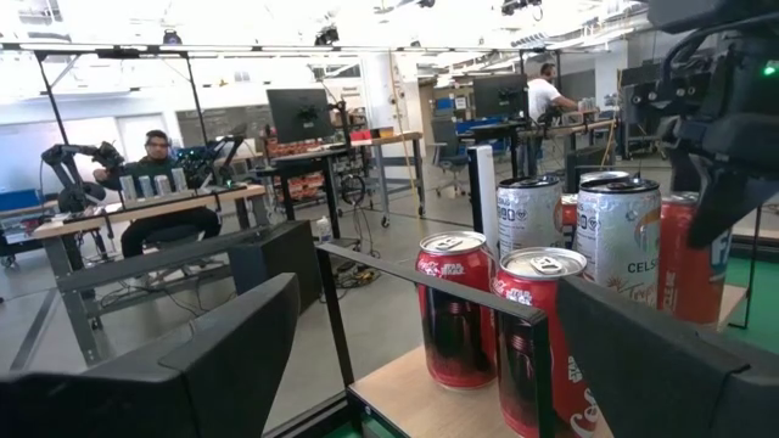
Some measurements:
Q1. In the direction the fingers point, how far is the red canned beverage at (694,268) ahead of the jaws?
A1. 187 millimeters

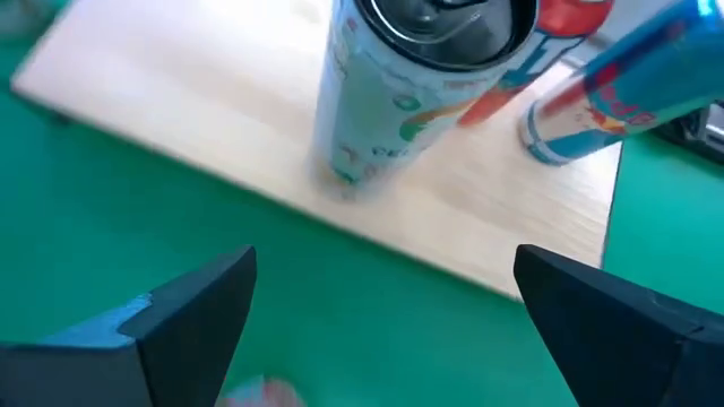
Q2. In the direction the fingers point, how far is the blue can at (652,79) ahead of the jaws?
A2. 94 millimeters

